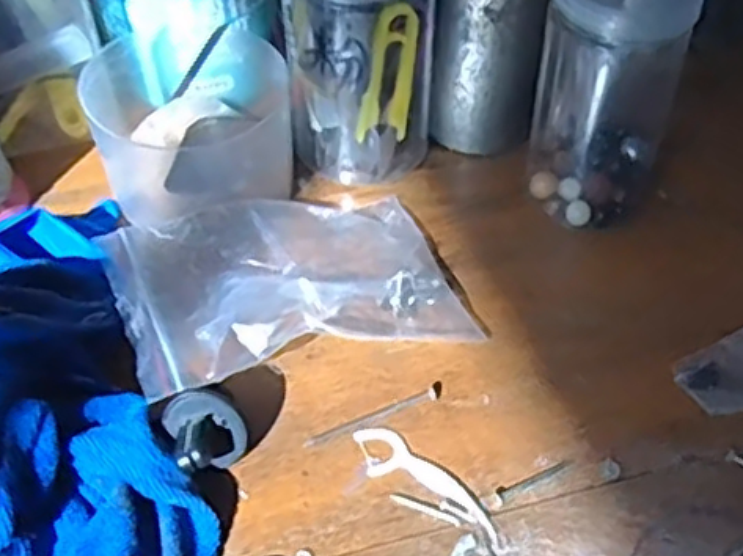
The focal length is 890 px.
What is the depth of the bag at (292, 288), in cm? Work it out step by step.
Endpoints: (122, 317), (438, 256)
True size ≈ 14.9 cm
Size in pixels = √((438 − 122)² + (317 − 256)²) = 322 px
Depth = focal length × true size / size in pixels = 890 × 14.9 / 322 = 41.2 cm
